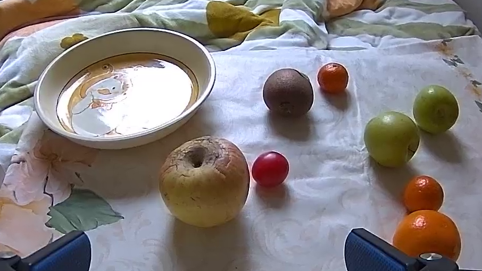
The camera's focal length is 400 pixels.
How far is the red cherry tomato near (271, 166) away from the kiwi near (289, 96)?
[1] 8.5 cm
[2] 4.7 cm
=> 1
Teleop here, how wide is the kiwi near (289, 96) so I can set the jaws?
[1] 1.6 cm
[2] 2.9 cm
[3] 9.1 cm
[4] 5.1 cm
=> 4
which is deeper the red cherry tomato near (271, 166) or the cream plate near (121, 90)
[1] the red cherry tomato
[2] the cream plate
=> 2
